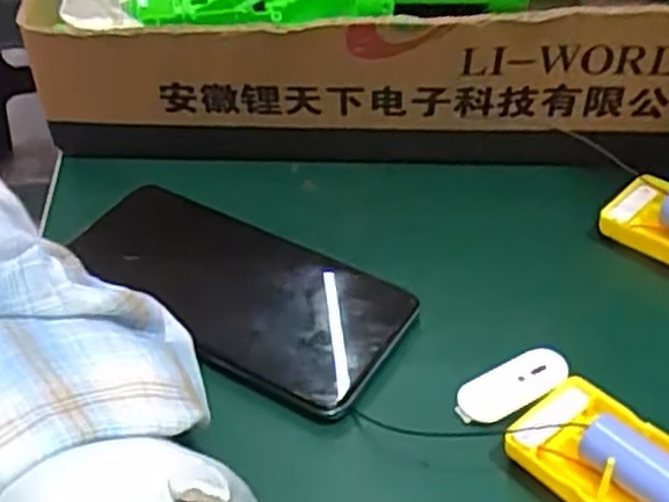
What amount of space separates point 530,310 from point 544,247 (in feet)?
0.150

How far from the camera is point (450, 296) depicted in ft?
1.225

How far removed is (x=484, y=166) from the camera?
1.446ft

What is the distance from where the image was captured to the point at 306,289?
0.367 metres

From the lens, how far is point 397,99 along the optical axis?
40.9 centimetres

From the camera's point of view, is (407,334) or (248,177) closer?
(407,334)

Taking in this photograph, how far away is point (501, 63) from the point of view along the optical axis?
39.3 centimetres

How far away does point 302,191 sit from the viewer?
433mm

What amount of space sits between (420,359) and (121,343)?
0.132 m

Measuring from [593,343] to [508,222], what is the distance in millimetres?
82

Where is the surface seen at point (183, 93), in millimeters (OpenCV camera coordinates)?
(-76, -79, 411)

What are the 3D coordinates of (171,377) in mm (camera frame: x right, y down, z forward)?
(-54, 42, 271)

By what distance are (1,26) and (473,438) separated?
0.951 metres

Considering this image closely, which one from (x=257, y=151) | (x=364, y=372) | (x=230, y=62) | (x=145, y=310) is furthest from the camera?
(x=257, y=151)

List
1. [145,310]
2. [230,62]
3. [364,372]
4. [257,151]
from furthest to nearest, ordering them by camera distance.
[257,151]
[230,62]
[364,372]
[145,310]

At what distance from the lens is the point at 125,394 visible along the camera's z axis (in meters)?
0.248

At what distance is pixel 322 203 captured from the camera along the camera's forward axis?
1.420ft

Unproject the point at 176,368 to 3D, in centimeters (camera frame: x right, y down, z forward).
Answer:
(-5.3, 3.9, 27.8)

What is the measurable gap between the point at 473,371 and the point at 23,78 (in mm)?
1290

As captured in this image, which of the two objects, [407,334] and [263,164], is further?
[263,164]

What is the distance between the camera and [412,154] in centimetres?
43.8

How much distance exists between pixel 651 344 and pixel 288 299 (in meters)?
0.157

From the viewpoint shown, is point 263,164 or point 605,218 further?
point 263,164
